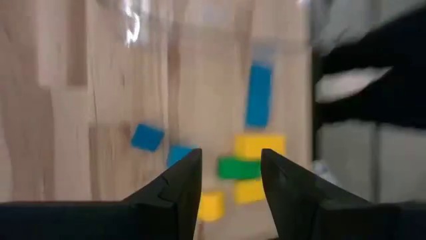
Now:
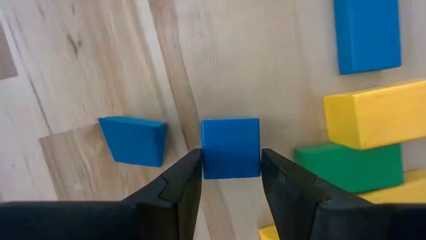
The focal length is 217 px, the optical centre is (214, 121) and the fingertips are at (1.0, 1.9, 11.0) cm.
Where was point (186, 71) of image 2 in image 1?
[178, 109]
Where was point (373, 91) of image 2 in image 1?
[254, 136]
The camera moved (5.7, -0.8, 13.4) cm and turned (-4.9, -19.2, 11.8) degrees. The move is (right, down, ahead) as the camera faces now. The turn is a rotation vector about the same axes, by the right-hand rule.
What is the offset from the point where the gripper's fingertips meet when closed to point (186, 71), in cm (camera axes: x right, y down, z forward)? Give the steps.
In image 1: (178, 109)
Lens distortion: small
With the camera's turn undone = (178, 109) rotated by (4.9, 19.2, -11.8) degrees = (247, 90)
Parallax in x = 247 - 186 = 61 px
Pixels from centre = 247 - 214 = 33 px
Depth = (focal length * move right - pixels from centre * move ahead) / parallax = (217 * 5.7 - 33 * 13.4) / 61 = (1236.9 - 442.2) / 61 = 794.7 / 61 = 13.0 cm
Right of the camera = (x - centre x) * depth / focal length = (186 - 214) * 13.0 / 217 = -1.7 cm
Down from the camera = (y - centre y) * depth / focal length = (71 - 121) * 13.0 / 217 = -3.0 cm
From the fingertips = (right, down, depth) - fingertips = (-1.7, -3.0, 13.0) - (1.0, 1.9, 11.0) = (-2.7, -4.9, 2.0) cm
Would closing now pinch that exact spot? no
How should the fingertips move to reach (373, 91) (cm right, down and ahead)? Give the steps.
In image 1: (254, 136)
Lens distortion: small
With the camera's turn undone = (254, 136) rotated by (4.9, 19.2, -11.8) degrees = (338, 100)
Parallax in x = 338 - 373 = -35 px
Pixels from centre = 338 - 214 = 124 px
Depth = (focal length * move right - pixels from centre * move ahead) / parallax = (217 * 5.7 - 124 * 13.4) / (-35) = (1236.9 - 1661.6) / (-35) = -424.7 / (-35) = 12.1 cm
Right of the camera = (x - centre x) * depth / focal length = (373 - 214) * 12.1 / 217 = 8.9 cm
Down from the camera = (y - centre y) * depth / focal length = (91 - 121) * 12.1 / 217 = -1.7 cm
From the fingertips = (right, down, depth) - fingertips = (8.9, -1.7, 12.1) - (1.0, 1.9, 11.0) = (7.9, -3.6, 1.1) cm
Would closing now pinch that exact spot? no
